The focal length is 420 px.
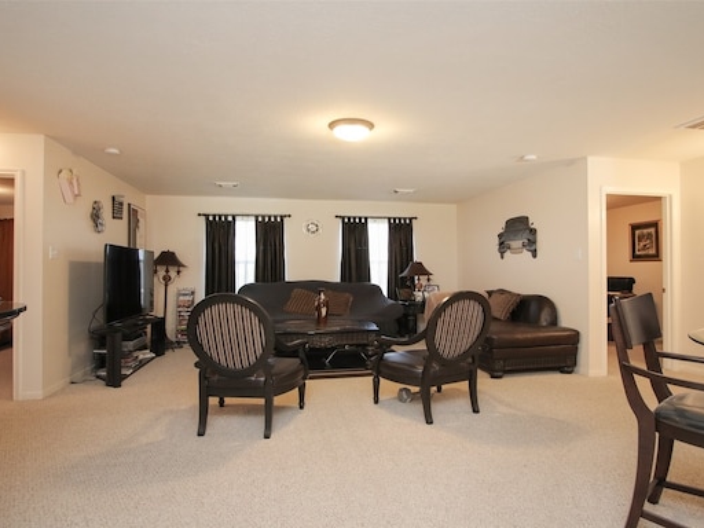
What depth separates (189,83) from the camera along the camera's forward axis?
250cm

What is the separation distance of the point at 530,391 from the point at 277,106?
316cm

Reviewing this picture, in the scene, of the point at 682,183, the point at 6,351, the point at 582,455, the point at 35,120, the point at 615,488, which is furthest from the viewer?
the point at 6,351

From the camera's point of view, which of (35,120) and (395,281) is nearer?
(35,120)

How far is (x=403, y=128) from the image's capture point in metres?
3.31

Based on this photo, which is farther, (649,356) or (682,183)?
(682,183)

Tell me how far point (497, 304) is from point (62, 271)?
4673 mm

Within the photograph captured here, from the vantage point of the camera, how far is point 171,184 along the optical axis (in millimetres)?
5541

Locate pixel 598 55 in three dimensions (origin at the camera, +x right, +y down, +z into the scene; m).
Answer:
(1.29, -1.09, 2.16)

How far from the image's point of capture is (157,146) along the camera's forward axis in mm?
3780

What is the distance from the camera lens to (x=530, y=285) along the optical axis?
16.9 feet

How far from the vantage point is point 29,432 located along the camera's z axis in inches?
110

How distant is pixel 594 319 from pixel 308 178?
355 cm

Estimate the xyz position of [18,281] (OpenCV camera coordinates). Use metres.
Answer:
(-2.78, 0.14, 3.50)

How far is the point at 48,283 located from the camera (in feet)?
11.9

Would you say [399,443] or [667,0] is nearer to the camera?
[667,0]

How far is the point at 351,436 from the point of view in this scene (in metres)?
2.70

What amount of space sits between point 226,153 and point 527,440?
11.5ft

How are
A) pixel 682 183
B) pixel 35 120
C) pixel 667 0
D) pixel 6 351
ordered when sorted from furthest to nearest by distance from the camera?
pixel 6 351 > pixel 682 183 > pixel 35 120 > pixel 667 0

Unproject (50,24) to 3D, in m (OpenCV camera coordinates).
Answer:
(-1.37, -1.09, 1.91)

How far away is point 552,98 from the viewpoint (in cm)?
270

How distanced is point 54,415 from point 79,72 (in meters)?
2.43

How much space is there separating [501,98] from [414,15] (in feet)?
3.72
